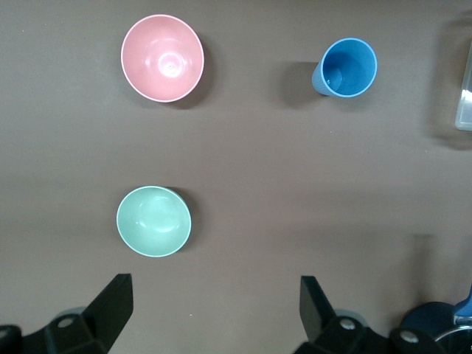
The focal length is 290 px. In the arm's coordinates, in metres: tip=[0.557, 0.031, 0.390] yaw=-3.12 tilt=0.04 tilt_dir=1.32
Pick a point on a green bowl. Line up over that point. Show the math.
Green bowl: at (153, 215)
Spot straight below the gripper: (232, 177)
Error right in the image ≈ -0.159 m
Error up in the image ≈ -0.075 m
Image right, in the arm's axes = (cos(yaw), sin(yaw)) = (cos(-3.12), sin(-3.12)) = (-1.000, -0.022)
Image up, in the arm's axes = (-sin(yaw), cos(yaw)) = (0.022, -1.000)
Move = error right · image right + error up · image up = -0.159 · (-1.000, -0.022) + (-0.075) · (0.022, -1.000) = (0.157, 0.078) m
Target = tip + move = (0.557, 0.031) + (0.157, 0.078) = (0.714, 0.109) m
Length of the move = √(0.157² + 0.078²) = 0.175 m
Lined up before moving (within 0.02 m)? 0.175 ≥ 0.02, so no
